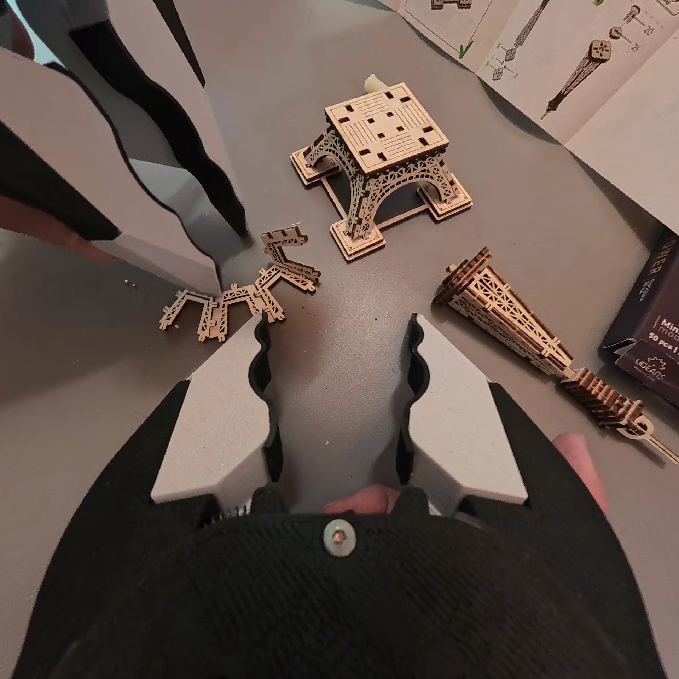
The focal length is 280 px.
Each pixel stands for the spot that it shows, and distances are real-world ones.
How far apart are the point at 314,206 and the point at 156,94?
0.089m

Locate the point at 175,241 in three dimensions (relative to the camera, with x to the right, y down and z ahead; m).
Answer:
(-0.064, -0.038, 0.111)

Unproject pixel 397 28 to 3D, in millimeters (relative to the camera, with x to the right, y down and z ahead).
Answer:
(44, -236, 216)

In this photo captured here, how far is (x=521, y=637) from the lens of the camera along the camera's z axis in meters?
0.040

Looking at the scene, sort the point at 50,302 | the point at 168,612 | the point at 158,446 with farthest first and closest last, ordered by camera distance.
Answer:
the point at 50,302
the point at 158,446
the point at 168,612

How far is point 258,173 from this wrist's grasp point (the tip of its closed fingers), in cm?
11.0

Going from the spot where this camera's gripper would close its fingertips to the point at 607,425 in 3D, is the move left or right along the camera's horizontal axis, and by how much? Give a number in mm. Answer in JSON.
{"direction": "right", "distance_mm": 124}

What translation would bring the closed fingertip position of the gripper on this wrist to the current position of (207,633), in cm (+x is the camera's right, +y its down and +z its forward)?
(-1.8, 5.5, -11.3)

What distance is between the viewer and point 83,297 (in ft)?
0.531

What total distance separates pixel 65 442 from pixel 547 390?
0.239 meters

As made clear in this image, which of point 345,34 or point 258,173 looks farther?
point 345,34

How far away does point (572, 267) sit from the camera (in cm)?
15.9

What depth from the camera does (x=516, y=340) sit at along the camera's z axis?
5.38 inches

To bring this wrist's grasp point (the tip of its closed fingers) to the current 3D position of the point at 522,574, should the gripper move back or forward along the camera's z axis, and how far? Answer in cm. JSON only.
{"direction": "back", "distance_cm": 10.7}

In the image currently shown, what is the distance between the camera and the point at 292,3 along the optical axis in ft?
0.745

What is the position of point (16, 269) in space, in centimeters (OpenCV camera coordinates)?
(-19.0, -4.1, 16.8)

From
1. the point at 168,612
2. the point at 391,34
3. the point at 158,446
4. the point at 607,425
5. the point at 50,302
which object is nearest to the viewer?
the point at 168,612

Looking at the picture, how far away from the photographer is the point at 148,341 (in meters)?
0.154

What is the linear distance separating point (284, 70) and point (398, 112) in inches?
4.84

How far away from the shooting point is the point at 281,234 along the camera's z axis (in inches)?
5.42

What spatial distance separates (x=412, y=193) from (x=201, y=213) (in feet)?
0.427

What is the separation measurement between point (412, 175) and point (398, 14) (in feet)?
0.594

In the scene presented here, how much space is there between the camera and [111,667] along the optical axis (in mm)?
37

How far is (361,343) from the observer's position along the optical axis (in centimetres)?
15.1

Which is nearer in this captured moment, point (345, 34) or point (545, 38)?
point (545, 38)

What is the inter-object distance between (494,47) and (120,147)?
0.237m

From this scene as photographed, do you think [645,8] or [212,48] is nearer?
[645,8]
